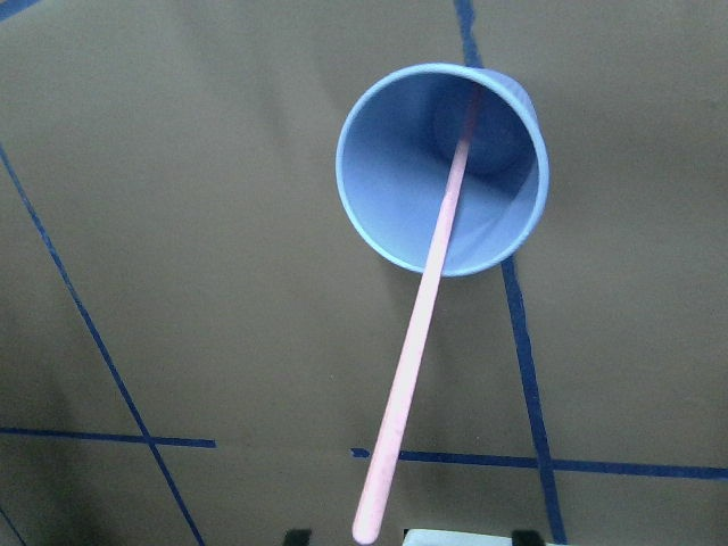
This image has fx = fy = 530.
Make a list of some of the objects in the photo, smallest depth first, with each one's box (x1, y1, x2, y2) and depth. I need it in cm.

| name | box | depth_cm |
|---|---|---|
| pink stick | [353, 84, 481, 545] | 16.6 |
| blue cup | [336, 64, 548, 276] | 25.0 |

